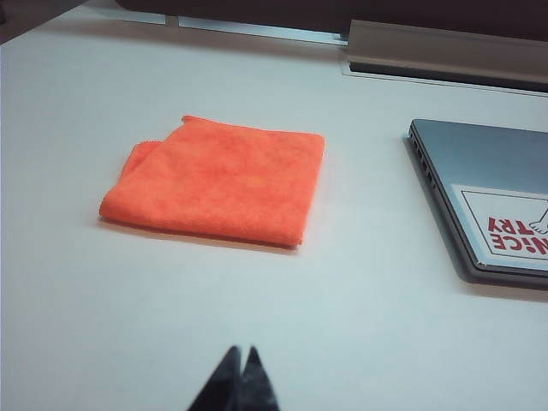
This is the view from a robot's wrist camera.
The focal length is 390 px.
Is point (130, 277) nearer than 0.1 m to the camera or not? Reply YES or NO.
NO.
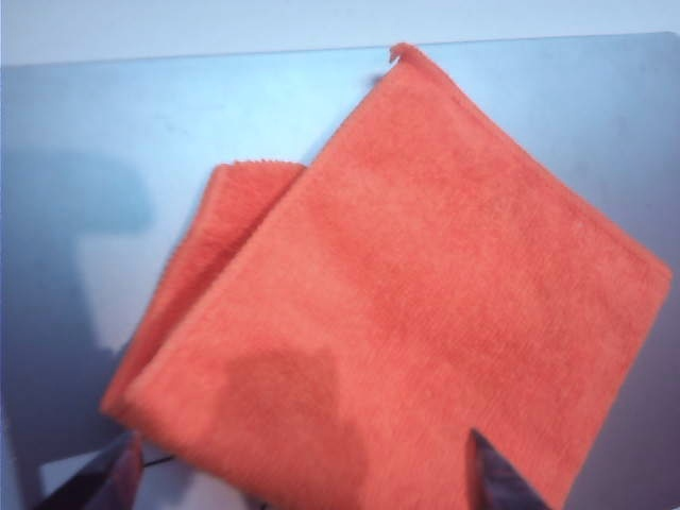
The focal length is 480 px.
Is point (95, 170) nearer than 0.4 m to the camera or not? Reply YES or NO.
YES.
